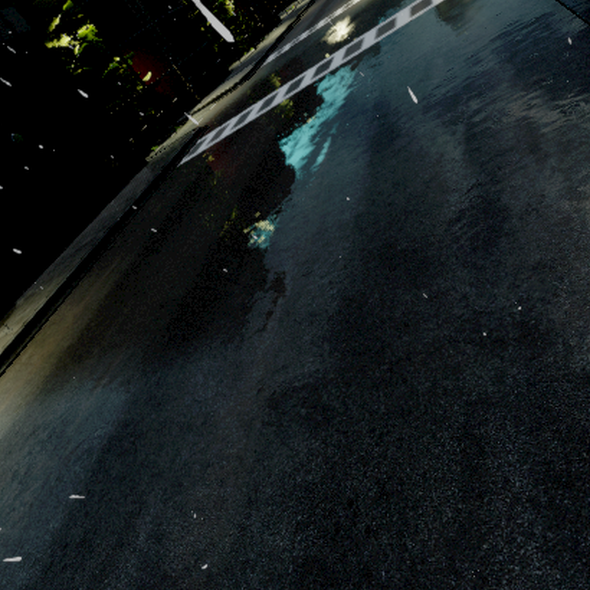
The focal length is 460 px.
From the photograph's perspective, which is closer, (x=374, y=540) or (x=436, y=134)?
(x=374, y=540)

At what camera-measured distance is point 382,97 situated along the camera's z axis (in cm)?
1094

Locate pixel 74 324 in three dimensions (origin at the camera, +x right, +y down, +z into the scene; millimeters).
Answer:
(-5438, 727, 11970)

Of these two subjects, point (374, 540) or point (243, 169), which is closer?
point (374, 540)

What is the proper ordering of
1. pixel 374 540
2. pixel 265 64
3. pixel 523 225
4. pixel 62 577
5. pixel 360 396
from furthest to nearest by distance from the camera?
pixel 265 64 → pixel 62 577 → pixel 523 225 → pixel 360 396 → pixel 374 540

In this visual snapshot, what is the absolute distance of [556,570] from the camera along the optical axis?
8.29 feet

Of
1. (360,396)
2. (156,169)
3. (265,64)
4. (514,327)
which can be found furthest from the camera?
(265,64)

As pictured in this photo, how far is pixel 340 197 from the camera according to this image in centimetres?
806

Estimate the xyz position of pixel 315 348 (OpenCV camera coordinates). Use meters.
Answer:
(0.26, 0.62, 5.36)

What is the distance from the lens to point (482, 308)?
425 cm

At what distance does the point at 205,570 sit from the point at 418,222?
179 inches

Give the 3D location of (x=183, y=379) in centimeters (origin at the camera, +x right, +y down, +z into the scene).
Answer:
(-155, 119, 669)

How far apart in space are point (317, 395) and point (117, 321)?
6762 millimetres

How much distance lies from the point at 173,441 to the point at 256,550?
222 centimetres

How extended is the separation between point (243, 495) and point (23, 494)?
174 inches

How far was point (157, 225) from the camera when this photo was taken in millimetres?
14707

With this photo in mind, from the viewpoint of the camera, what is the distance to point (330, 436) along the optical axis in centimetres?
427

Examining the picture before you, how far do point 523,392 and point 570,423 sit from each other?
427 millimetres

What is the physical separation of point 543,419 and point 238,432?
10.3ft

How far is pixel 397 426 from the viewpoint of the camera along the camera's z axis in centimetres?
389

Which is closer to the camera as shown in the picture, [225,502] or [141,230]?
[225,502]

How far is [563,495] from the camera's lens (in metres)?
2.76

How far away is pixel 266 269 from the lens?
7.69 meters
